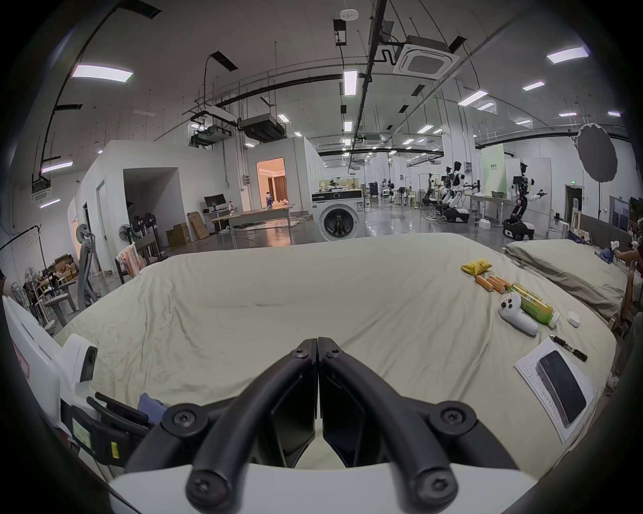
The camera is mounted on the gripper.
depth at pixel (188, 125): 4.9 m
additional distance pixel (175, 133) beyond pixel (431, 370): 4.7 m
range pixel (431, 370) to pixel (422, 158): 8.8 m
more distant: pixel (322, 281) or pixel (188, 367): pixel (322, 281)
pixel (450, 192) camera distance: 4.2 m
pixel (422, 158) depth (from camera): 6.7 m
